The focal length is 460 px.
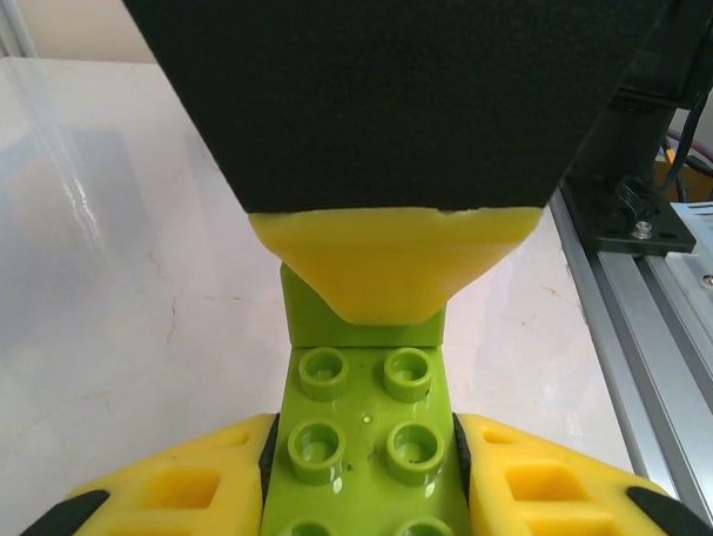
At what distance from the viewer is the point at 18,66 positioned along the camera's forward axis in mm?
636

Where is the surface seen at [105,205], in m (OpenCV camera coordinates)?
(-0.187, -0.047, 0.343)

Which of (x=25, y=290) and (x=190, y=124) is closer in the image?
(x=25, y=290)

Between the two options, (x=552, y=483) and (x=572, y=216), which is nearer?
(x=552, y=483)

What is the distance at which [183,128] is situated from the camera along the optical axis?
458 mm

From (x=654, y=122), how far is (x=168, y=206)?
35.0 cm

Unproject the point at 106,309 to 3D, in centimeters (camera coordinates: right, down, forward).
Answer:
(-13.9, 2.3, 25.6)

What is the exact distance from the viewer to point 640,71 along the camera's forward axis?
0.965 feet

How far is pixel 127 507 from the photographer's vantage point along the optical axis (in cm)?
5.9

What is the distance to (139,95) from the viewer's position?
21.15 inches

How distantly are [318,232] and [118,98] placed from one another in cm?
57.9

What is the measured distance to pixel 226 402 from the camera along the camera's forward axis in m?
0.208

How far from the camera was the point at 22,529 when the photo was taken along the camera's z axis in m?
0.166

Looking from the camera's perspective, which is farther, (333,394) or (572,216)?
(572,216)

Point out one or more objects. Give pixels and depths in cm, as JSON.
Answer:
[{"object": "long lime-green brick", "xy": [365, 441], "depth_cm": 7.7}, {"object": "square lime-green brick", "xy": [365, 336], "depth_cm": 9.4}]

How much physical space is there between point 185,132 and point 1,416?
31.6cm

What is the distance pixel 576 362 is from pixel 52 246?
32.4 centimetres

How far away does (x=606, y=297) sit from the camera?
0.864ft
